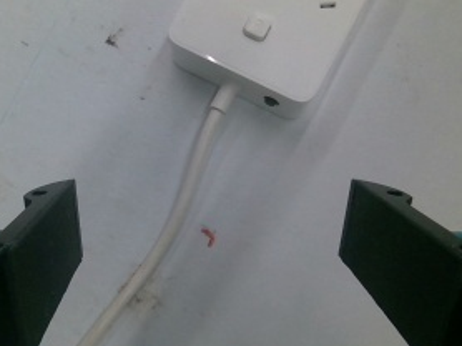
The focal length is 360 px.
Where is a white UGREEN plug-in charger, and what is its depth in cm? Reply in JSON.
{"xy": [263, 44], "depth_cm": 18.7}
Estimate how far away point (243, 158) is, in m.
0.21
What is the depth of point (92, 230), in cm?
21.8
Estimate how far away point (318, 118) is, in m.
0.21
